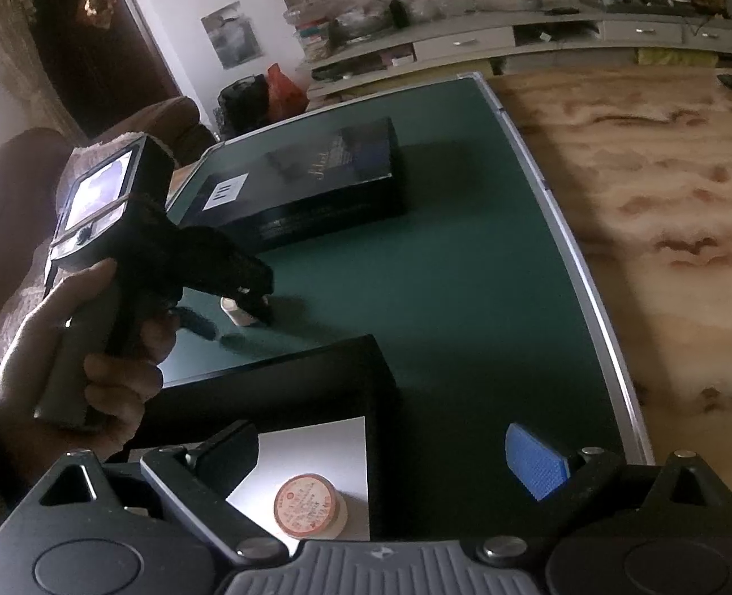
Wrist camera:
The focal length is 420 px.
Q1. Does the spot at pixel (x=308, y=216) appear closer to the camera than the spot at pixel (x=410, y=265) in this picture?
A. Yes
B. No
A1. B. No

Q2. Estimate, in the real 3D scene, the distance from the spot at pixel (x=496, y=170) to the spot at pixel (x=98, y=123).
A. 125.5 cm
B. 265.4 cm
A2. B. 265.4 cm

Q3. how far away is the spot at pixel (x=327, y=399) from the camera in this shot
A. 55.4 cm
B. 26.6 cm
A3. B. 26.6 cm

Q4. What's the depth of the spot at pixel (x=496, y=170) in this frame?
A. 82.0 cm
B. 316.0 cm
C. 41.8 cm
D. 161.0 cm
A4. C. 41.8 cm

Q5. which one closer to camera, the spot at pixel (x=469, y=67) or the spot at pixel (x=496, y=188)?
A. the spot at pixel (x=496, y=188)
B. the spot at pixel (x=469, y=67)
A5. A. the spot at pixel (x=496, y=188)

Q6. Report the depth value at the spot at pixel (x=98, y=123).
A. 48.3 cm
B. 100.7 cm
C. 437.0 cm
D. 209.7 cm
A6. D. 209.7 cm

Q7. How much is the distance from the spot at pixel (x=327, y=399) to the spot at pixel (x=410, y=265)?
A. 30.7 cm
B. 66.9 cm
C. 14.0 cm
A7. C. 14.0 cm

